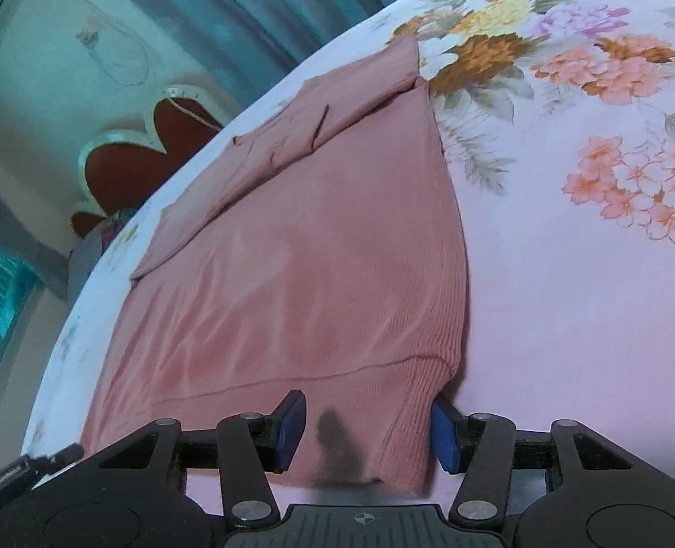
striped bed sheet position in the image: striped bed sheet not visible
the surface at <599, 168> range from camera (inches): 6.1
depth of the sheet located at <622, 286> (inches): 4.8
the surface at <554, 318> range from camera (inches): 5.3
